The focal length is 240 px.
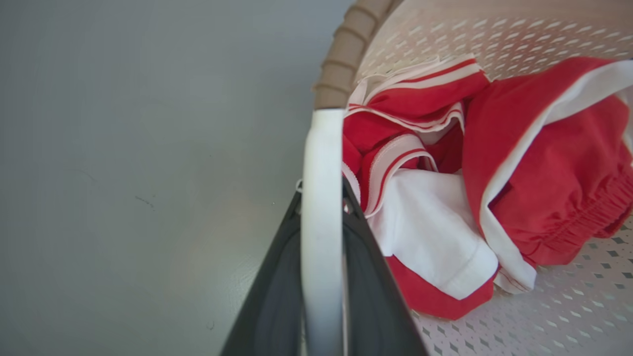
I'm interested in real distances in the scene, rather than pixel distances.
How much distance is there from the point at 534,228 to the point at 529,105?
7.8 centimetres

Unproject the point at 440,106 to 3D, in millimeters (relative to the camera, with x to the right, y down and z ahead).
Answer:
(81, -41, 155)

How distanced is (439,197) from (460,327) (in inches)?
4.18

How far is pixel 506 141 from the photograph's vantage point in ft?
0.406

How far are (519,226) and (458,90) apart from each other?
9.3 centimetres

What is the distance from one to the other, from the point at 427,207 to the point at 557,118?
0.280ft

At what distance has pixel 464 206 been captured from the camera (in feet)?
0.475

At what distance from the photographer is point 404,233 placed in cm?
15.3

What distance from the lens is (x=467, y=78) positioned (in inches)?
6.05

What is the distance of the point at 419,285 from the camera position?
16.2cm

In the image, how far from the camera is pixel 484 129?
0.139 metres

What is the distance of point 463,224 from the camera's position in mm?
143

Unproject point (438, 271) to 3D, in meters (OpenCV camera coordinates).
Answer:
(0.079, 0.065, 0.151)

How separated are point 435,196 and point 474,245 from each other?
3.6 centimetres

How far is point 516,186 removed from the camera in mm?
141

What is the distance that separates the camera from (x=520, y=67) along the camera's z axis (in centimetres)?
17.7

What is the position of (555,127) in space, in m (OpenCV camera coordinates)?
(0.136, -0.024, 0.131)
